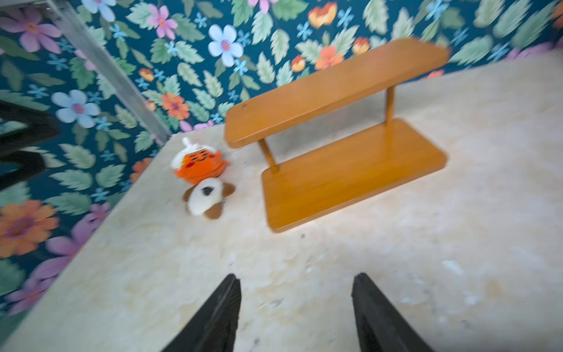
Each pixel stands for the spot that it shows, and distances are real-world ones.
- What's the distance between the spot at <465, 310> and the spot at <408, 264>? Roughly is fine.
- 0.06 m
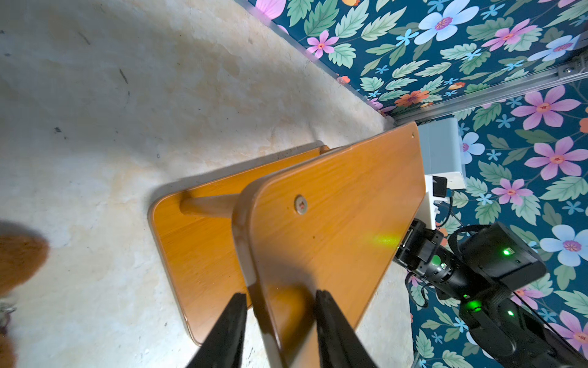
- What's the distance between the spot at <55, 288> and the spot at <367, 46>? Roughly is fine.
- 0.52 m
